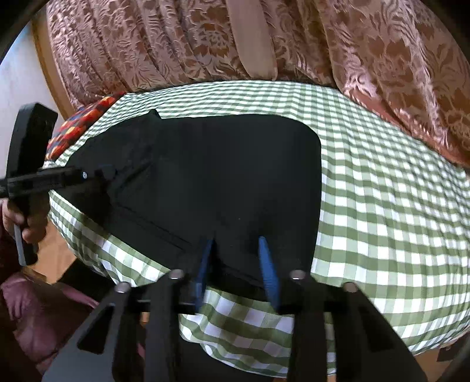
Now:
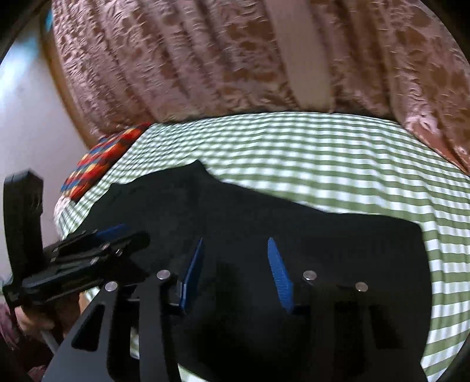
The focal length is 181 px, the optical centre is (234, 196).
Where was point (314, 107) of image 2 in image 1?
[260, 76]
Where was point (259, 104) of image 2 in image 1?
[214, 74]
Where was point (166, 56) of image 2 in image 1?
[142, 34]
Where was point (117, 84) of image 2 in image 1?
[98, 58]
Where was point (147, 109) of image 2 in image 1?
[122, 80]
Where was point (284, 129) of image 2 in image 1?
[228, 91]
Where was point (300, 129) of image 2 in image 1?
[241, 91]
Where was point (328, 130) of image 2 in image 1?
[264, 91]
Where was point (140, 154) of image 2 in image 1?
[113, 117]
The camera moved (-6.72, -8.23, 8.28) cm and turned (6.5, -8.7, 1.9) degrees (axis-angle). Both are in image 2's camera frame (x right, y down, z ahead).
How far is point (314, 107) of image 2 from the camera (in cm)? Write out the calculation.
In image 1: (260, 76)
Lens distortion: too large to triangulate
Estimated depth ≈ 38.7 cm
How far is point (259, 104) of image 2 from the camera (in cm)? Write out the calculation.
In image 1: (214, 74)
Lens distortion: too large to triangulate
Estimated depth ≈ 46.2 cm
